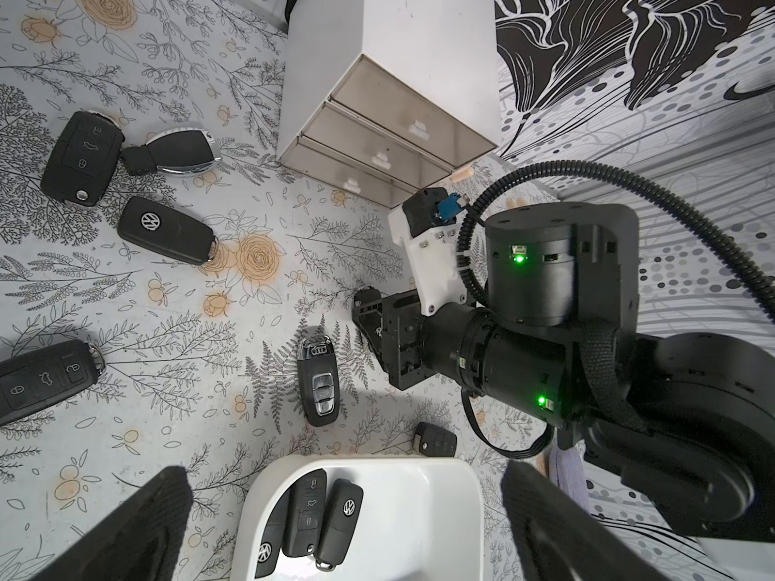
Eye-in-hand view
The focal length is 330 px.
The black car key @ (10, 390) is positioned to the gripper's left.
Looking down the gripper's axis, the fingertips are behind the black car key @ (10, 390) by 9 cm.
